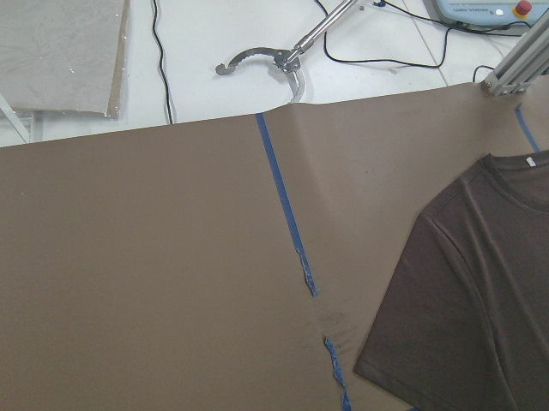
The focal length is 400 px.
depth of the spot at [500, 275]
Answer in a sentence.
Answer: From where the picture was taken, the spot at [500, 275] is about 50.2 cm away.
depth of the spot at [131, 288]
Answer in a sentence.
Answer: From where the picture was taken, the spot at [131, 288] is about 43.3 cm away.
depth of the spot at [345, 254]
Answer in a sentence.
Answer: From where the picture was taken, the spot at [345, 254] is about 48.3 cm away.
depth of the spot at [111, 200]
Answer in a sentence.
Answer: From where the picture was taken, the spot at [111, 200] is about 46.8 cm away.
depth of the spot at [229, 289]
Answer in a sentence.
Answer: From where the picture was taken, the spot at [229, 289] is about 44.7 cm away.
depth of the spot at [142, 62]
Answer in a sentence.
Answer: From where the picture was taken, the spot at [142, 62] is about 68.0 cm away.
